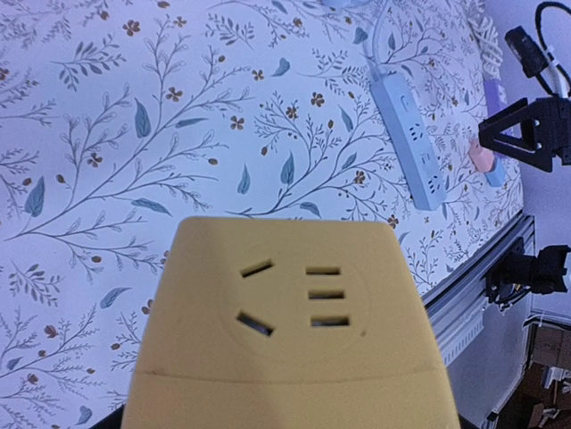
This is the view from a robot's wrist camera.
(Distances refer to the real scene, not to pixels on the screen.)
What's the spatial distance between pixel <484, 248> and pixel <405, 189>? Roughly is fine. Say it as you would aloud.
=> Twenty-five centimetres.
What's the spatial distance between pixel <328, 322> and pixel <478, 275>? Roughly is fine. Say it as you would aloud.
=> Fifty-four centimetres.
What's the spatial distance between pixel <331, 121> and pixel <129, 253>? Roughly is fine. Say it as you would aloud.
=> Twenty-three centimetres.
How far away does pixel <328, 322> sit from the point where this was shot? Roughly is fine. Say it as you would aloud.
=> Six centimetres.
